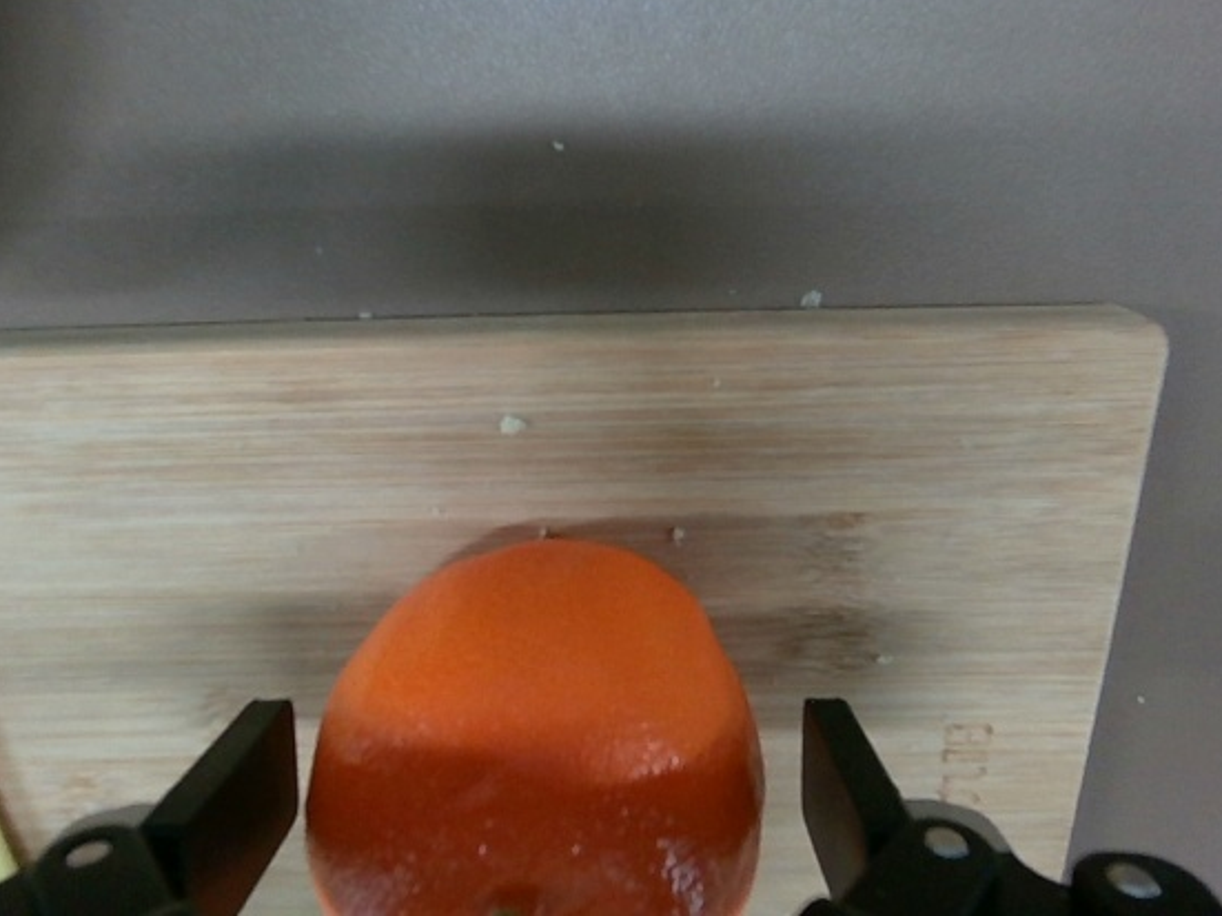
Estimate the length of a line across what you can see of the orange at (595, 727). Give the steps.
Physical size ≈ 6.5 cm
Edges: (322, 727), (755, 727)
Apparent size = 755 − 322 = 433 px
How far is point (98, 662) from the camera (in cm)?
17.2
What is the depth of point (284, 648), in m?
0.170
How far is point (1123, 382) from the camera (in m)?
0.149
